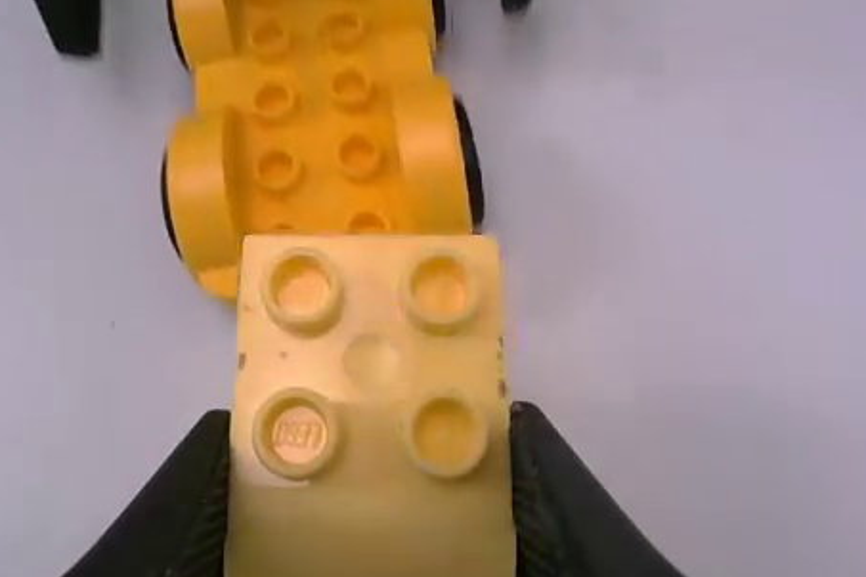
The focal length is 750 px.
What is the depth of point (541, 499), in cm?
7.0
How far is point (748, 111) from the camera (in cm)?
16.4
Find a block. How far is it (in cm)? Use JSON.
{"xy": [369, 503], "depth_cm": 8.1}
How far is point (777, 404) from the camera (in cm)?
13.7
